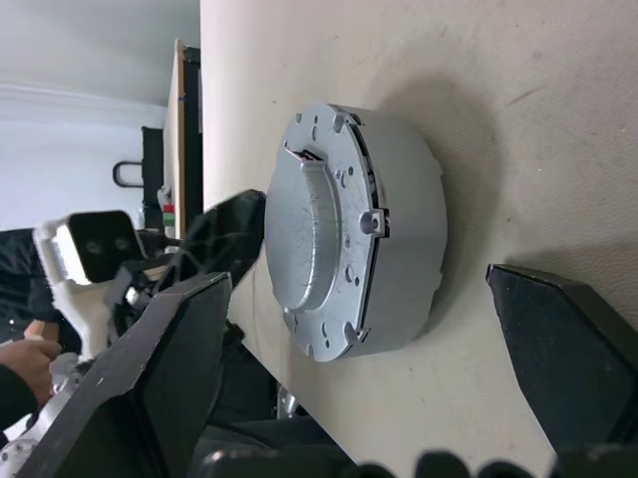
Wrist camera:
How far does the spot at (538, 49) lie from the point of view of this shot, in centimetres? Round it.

10 centimetres, roughly.

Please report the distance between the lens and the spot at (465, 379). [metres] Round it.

Approximately 0.12 metres.

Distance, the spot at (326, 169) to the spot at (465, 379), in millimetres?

The distance is about 75 millimetres.

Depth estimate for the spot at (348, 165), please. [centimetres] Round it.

I'd say 10 centimetres.

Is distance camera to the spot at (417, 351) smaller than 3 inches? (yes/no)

no

